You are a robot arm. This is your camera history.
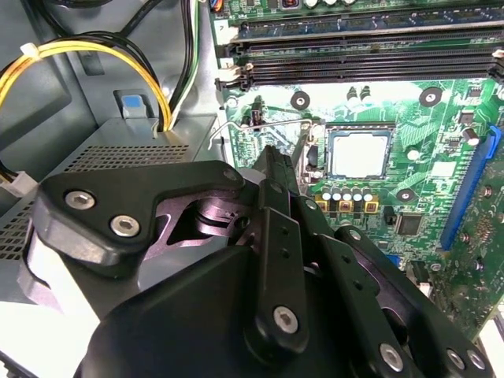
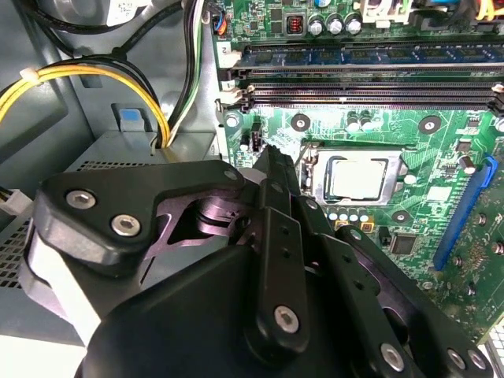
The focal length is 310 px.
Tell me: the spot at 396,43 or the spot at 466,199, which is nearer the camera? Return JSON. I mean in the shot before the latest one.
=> {"value": "spot at 396,43"}
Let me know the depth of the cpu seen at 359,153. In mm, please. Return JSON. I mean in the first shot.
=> {"value_mm": 204}
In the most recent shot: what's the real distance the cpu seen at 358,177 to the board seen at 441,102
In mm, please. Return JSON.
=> {"value_mm": 64}
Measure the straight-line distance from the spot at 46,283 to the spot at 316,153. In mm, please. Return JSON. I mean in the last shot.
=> {"value_mm": 163}
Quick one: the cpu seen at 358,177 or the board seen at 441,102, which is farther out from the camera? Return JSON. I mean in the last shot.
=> {"value": "cpu"}
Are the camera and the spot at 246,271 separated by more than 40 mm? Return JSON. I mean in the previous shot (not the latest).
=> {"value": true}
